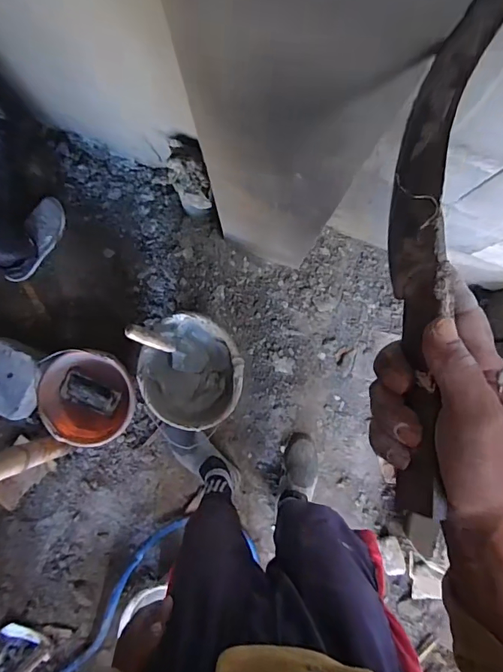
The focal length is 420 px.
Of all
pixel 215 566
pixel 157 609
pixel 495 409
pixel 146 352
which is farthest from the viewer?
pixel 146 352

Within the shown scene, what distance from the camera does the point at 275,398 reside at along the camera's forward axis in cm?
123.2

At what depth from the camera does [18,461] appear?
0.931 m

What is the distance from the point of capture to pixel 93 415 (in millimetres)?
1139

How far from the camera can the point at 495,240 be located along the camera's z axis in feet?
2.977

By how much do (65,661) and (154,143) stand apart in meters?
1.460

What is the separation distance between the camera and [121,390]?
1.117m

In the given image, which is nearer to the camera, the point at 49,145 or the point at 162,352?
the point at 162,352

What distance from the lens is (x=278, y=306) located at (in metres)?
1.225

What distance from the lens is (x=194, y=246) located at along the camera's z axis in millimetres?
1191

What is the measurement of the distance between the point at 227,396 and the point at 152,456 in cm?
34.8

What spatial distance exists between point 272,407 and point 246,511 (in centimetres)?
31.2

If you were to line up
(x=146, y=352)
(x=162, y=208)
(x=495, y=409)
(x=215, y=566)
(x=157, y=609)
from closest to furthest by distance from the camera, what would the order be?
(x=495, y=409) < (x=157, y=609) < (x=215, y=566) < (x=146, y=352) < (x=162, y=208)

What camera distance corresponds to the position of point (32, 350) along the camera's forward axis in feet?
3.876

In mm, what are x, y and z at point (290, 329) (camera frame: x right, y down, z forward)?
(112, -19, 1228)

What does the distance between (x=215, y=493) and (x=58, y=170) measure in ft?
3.297

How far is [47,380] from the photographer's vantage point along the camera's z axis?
3.513 feet

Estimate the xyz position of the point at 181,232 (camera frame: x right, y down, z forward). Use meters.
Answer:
(-0.198, -0.291, 1.192)

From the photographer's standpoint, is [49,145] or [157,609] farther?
[49,145]

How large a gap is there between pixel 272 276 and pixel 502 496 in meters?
1.017

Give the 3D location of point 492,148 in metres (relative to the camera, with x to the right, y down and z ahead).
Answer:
(0.361, -0.280, 0.632)

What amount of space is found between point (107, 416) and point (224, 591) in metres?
0.630
